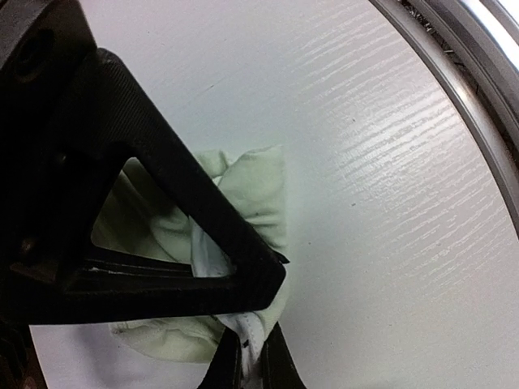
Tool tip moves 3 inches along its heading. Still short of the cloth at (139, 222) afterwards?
no
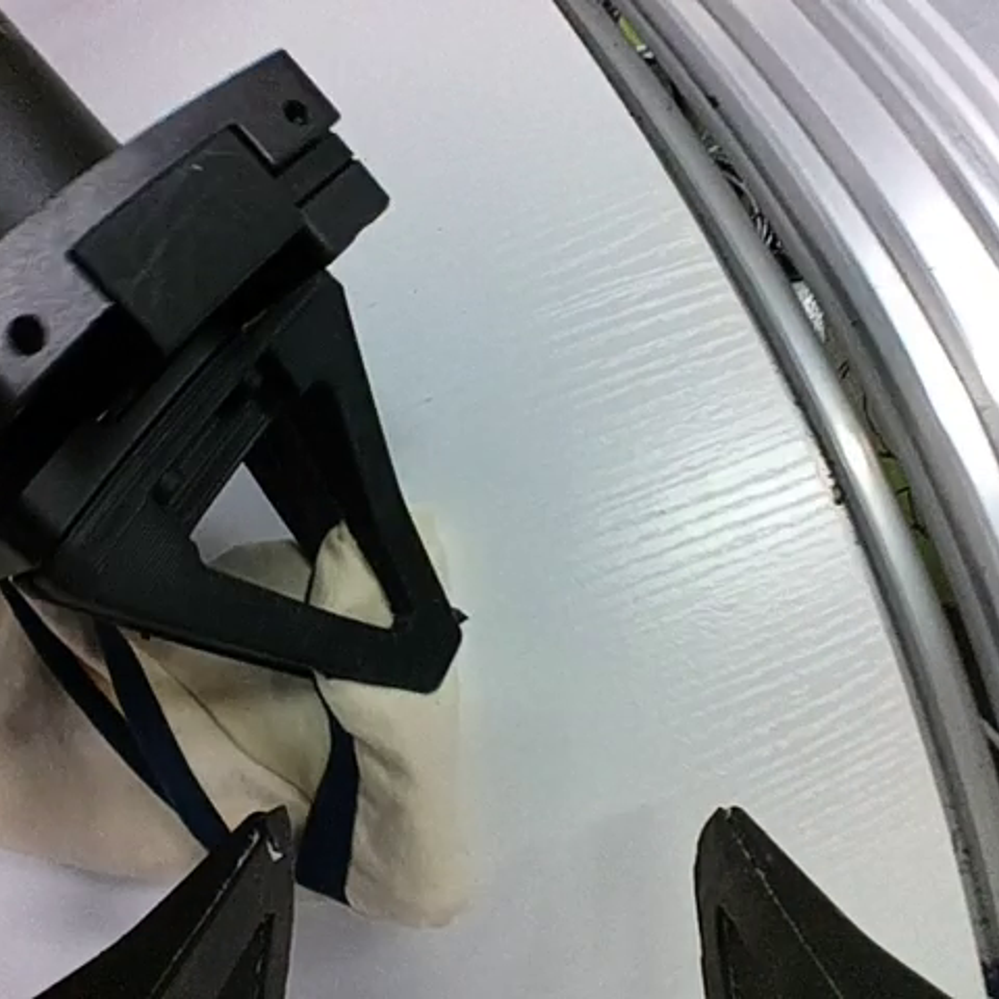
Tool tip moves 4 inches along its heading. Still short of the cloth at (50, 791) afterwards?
no
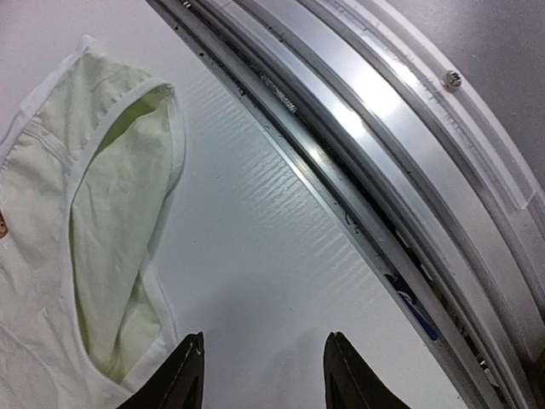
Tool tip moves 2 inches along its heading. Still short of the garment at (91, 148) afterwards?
yes
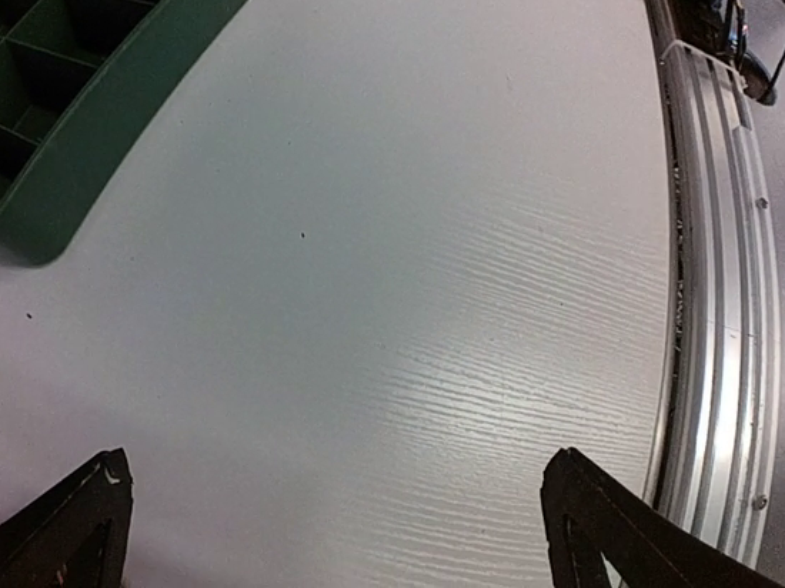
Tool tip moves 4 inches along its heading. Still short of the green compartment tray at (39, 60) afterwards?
yes
